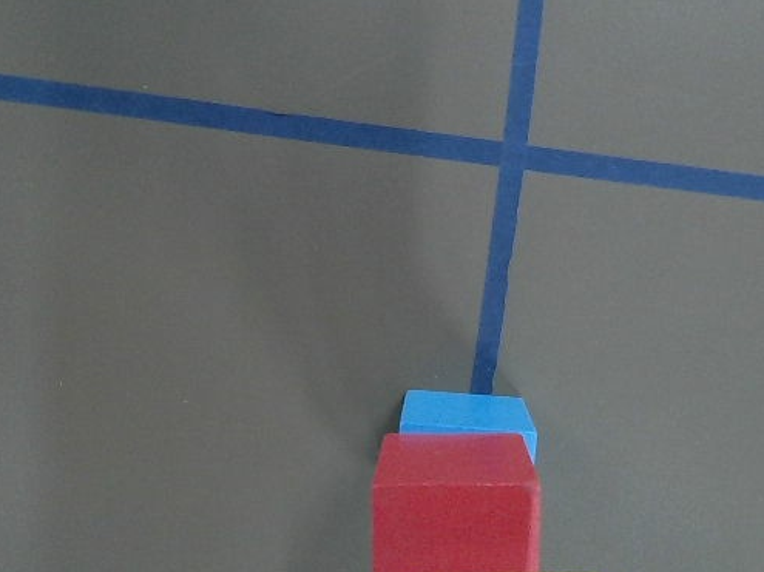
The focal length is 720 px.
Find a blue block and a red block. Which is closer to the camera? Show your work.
Blue block: pixel (437, 412), depth: about 28.0 cm
Red block: pixel (454, 497), depth: about 21.5 cm
Depths: 21.5 < 28.0
Answer: red block
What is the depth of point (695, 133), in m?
0.292
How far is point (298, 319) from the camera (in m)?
0.299
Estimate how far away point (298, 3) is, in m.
0.280
